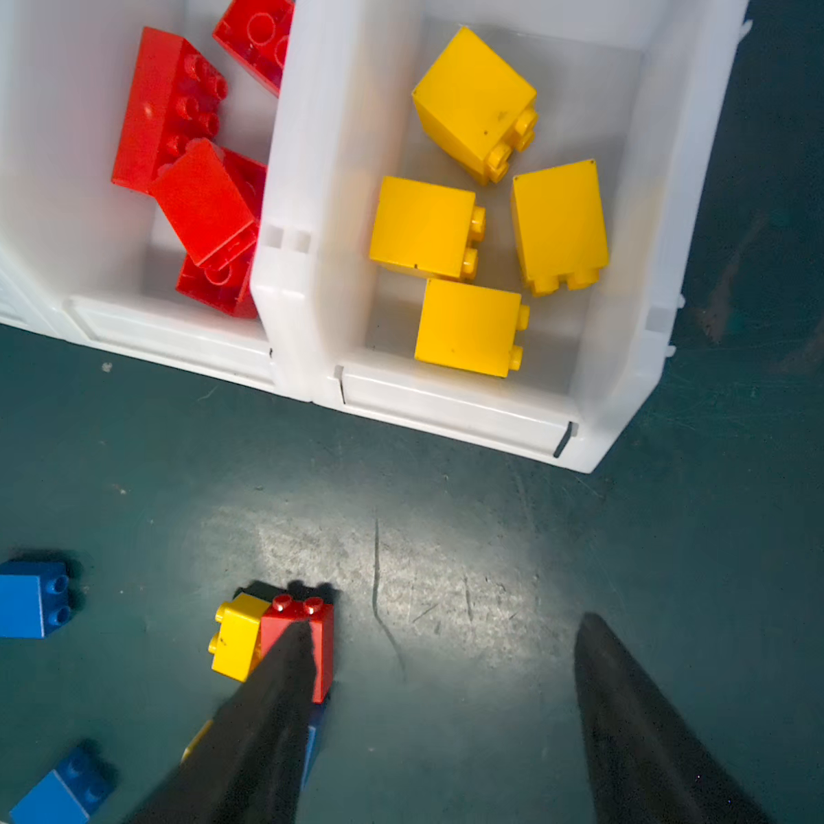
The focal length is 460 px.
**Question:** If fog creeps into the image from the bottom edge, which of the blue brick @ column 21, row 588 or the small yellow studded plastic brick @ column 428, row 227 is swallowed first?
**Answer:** the blue brick

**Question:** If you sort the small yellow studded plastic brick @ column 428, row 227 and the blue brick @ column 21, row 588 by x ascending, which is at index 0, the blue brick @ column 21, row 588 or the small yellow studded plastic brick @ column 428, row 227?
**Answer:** the blue brick

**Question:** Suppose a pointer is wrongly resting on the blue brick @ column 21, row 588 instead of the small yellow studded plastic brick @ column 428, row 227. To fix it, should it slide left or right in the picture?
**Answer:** right

